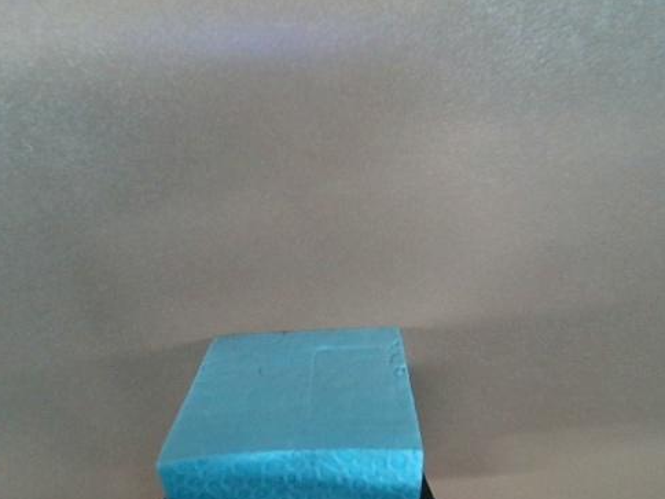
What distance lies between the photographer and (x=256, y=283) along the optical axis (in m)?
0.164

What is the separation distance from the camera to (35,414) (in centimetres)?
18.4

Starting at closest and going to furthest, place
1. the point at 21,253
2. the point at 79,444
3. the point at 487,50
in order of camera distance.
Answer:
the point at 487,50, the point at 21,253, the point at 79,444

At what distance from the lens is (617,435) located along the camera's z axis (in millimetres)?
177

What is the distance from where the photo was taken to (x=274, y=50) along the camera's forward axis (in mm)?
143

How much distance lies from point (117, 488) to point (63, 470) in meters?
0.020

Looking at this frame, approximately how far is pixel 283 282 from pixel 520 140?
0.080 meters

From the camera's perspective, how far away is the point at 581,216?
154mm

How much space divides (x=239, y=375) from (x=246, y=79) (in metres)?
0.080

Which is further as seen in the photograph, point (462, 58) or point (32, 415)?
point (32, 415)

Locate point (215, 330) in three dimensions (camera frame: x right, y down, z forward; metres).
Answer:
(-0.038, 0.026, 0.170)

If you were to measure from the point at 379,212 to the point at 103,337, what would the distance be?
0.322ft

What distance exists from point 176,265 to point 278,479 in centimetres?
7.8

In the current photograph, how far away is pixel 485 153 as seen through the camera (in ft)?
0.489

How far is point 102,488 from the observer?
0.193 metres

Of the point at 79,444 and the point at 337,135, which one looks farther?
the point at 79,444

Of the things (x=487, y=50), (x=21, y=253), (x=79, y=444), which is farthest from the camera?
(x=79, y=444)

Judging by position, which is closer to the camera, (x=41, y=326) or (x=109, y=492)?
(x=41, y=326)

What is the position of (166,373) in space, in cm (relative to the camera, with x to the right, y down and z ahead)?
(-5.5, 4.1, 17.6)

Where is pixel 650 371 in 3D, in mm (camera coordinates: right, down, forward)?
(104, 40, 169)

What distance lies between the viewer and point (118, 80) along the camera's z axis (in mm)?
147

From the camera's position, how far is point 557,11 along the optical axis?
0.137 m

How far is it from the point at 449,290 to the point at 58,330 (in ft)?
0.415
